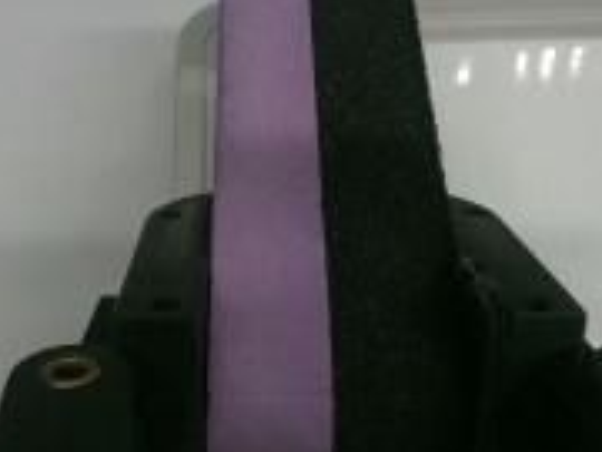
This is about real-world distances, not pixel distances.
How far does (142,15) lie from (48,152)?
0.052 m

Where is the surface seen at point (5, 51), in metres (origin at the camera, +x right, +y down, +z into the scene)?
(-0.081, -0.048, 0.193)

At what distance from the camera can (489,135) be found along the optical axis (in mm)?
173

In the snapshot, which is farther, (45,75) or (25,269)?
(45,75)

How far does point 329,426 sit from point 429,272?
0.020 m

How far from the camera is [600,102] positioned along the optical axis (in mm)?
180

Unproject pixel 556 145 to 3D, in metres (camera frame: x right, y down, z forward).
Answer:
(0.059, -0.019, 0.173)

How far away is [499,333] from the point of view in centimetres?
7.3

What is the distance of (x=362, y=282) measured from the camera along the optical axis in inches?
3.08

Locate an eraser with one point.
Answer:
(326, 185)

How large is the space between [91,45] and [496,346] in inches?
6.19

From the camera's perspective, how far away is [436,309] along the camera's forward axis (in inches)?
3.11

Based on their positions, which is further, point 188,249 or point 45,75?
point 45,75

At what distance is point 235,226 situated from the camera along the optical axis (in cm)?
7.7

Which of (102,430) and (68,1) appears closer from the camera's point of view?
(102,430)

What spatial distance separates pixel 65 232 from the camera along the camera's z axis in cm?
16.3

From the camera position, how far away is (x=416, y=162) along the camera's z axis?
0.279 ft
